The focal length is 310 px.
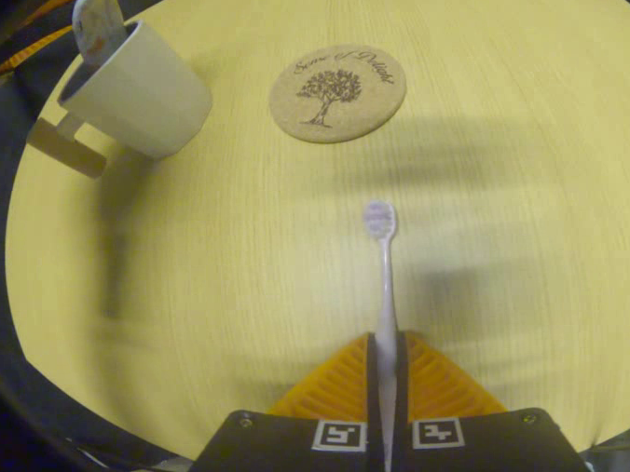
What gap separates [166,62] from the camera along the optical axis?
141 mm

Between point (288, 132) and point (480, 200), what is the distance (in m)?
0.124

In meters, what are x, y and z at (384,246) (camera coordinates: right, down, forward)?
(0.035, 0.006, 0.150)

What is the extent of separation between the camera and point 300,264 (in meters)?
0.163

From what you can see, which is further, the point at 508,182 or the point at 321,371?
the point at 508,182

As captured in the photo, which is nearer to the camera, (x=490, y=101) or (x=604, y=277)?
(x=604, y=277)

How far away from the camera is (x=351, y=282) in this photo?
153 millimetres

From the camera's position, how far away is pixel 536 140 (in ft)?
0.438

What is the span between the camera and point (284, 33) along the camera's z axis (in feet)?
0.689

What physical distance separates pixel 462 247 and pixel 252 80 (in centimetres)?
20.3

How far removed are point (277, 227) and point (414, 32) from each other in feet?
0.643

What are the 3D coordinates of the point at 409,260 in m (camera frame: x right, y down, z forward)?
(0.047, 0.014, 0.146)

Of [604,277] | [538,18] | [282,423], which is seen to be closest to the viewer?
[282,423]

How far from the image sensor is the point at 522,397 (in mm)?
113

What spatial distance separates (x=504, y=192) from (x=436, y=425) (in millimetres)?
134

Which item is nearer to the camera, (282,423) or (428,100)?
(282,423)

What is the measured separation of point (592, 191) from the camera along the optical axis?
117 mm

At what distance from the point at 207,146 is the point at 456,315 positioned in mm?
202

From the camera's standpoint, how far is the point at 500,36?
5.95 inches

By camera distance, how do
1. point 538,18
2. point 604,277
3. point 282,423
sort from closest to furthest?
point 282,423 < point 604,277 < point 538,18

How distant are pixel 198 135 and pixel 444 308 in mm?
212

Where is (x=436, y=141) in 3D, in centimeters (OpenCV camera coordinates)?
(6.7, -6.1, 15.3)

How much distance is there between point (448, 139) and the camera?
0.151m
